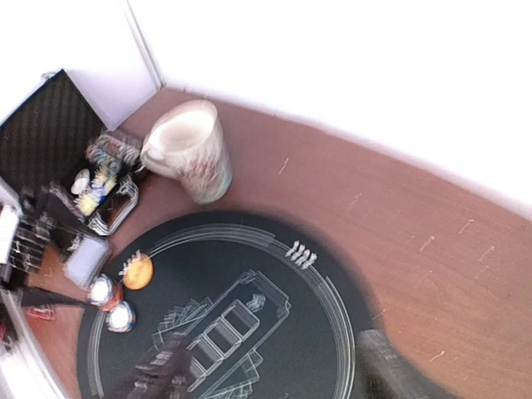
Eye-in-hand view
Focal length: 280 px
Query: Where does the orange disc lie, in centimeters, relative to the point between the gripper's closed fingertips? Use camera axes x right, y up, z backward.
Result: (-21.7, -7.2, -32.8)
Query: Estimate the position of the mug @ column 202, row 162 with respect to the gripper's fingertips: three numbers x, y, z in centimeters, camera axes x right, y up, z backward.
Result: (-10.1, 10.6, -31.5)
